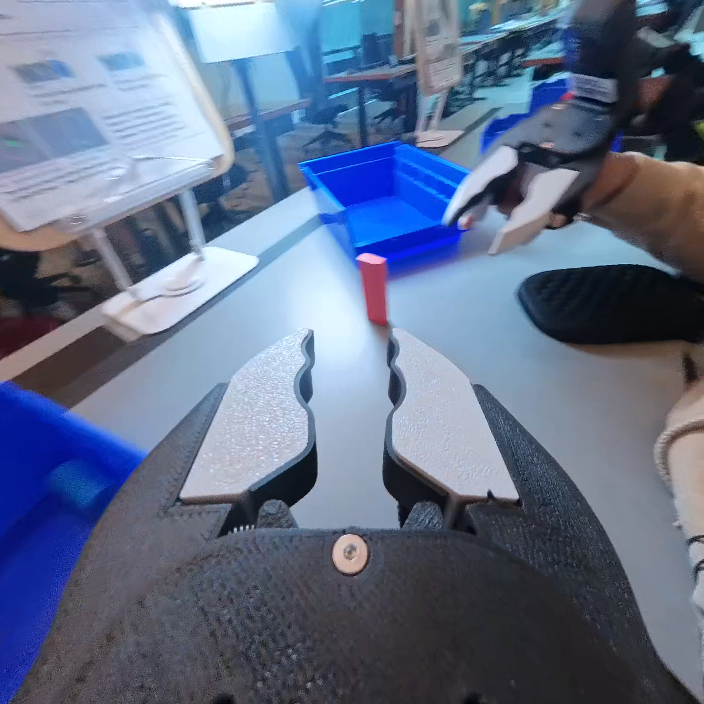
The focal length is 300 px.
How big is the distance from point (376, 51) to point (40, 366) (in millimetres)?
4745

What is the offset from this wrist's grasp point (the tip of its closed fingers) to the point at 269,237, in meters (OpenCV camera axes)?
(-0.171, -0.229, 0.468)

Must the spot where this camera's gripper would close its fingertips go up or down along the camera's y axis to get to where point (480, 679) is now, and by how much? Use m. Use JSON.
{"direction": "down", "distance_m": 0.051}

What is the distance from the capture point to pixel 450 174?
0.49 m

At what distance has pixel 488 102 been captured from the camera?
1510 millimetres

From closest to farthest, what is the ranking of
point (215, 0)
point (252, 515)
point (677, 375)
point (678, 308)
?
point (252, 515) → point (677, 375) → point (678, 308) → point (215, 0)

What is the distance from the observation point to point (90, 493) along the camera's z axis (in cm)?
24.5

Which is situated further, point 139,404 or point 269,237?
point 269,237

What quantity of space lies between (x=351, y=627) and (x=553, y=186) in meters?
0.34

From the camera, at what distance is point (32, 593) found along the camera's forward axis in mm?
225

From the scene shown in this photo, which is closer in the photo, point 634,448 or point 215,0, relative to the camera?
point 634,448

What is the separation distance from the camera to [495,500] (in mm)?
62

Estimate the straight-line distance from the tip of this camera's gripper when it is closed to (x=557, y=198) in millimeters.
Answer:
250

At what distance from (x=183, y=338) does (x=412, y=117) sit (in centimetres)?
438.3

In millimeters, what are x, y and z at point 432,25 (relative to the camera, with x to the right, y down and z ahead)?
(241, -977, 884)

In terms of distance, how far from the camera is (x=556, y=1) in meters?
4.59

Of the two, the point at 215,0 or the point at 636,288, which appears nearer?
the point at 636,288

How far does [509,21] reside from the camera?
473.7 cm

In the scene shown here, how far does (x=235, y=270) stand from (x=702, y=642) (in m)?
0.62

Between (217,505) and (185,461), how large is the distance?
15mm

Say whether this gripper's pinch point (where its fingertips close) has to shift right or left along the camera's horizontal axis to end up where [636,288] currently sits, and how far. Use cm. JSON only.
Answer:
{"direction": "right", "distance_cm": 33.9}

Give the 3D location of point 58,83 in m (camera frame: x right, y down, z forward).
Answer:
(-0.315, -0.288, 0.317)

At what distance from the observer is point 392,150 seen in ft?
2.05

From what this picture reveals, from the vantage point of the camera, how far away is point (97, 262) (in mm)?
2292

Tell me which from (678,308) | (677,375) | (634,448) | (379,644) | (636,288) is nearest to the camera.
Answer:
(379,644)

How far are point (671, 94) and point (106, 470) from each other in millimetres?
1182

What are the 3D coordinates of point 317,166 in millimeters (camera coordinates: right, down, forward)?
(-71, -379, 604)
